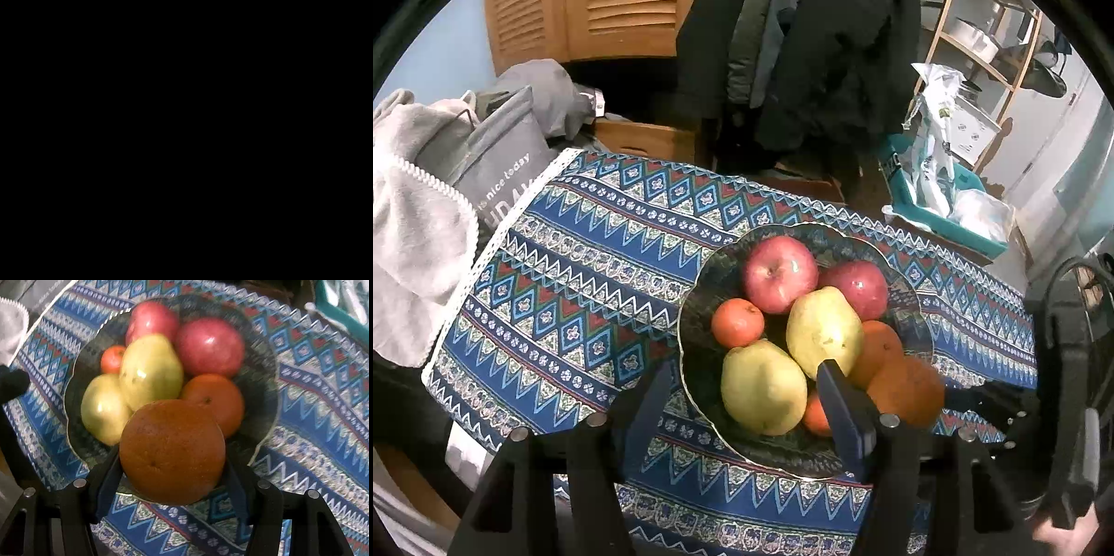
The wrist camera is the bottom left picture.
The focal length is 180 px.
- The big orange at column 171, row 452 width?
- 5.8 cm
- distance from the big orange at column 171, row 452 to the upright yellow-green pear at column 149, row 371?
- 8.0 cm
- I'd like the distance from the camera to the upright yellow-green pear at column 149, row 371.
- 14.5 cm
